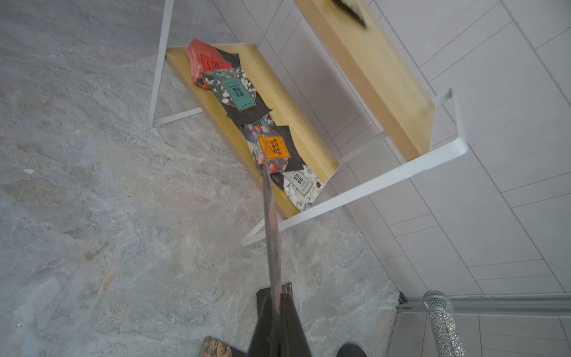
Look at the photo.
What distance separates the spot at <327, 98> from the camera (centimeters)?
58.7 centimeters

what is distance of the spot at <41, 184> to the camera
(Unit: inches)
11.1 inches

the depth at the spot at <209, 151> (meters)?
0.454 meters

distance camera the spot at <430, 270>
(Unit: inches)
23.1 inches

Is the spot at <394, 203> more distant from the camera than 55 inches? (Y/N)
N

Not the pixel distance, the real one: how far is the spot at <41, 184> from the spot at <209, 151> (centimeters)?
25.8 centimeters

